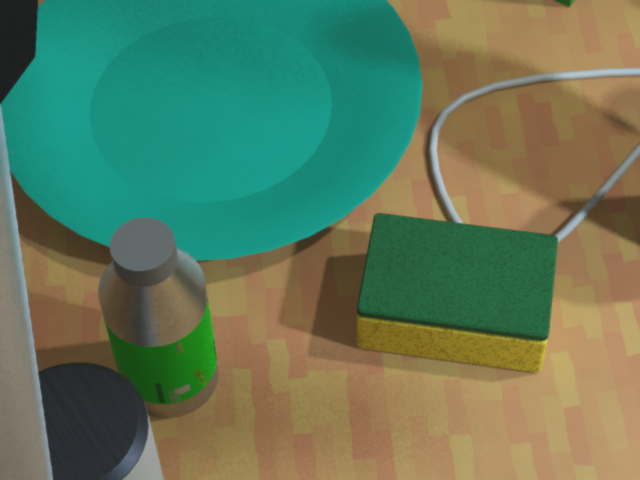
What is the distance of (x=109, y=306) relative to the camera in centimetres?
68.1

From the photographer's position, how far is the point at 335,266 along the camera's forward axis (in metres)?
0.798

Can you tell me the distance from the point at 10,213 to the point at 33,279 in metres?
0.522

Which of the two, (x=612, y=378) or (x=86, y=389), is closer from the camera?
(x=86, y=389)

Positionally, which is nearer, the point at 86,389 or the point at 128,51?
the point at 86,389

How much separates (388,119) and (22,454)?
0.522 metres

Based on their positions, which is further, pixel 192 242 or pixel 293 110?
pixel 293 110

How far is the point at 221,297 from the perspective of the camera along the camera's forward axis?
0.788 m

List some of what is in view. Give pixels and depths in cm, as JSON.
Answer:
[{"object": "sponge", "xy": [457, 292], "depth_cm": 74.1}, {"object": "bottle", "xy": [159, 319], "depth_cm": 67.5}]

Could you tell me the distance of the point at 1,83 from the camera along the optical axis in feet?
0.677

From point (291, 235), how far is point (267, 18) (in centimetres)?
17.9

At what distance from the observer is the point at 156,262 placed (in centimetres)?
65.6

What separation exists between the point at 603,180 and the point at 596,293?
78 mm

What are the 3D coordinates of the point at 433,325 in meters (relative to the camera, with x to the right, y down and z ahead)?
(0.058, 0.043, 0.734)

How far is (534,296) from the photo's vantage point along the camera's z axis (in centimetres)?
73.8

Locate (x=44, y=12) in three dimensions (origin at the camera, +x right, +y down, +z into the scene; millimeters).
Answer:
(-169, -139, 884)

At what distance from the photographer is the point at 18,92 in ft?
2.793

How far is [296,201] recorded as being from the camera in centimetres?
81.0
